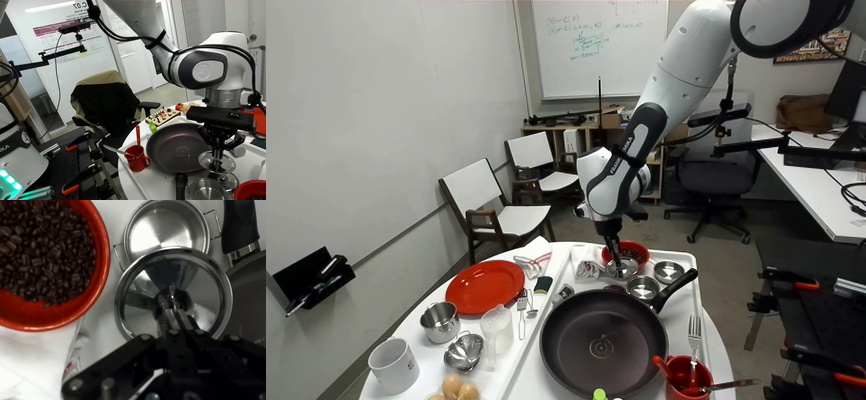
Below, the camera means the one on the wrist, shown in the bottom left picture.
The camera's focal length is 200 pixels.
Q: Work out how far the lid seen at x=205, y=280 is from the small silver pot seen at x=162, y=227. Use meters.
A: Around 0.113 meters.
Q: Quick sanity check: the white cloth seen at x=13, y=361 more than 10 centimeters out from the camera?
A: Yes.
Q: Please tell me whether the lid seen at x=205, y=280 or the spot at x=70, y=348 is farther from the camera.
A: The farther one is the spot at x=70, y=348.
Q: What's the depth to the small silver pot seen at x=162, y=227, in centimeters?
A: Looks like 26.0 centimeters.
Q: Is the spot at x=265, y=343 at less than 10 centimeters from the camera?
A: No.
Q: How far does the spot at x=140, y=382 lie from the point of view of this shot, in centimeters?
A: It's about 11.7 centimeters away.
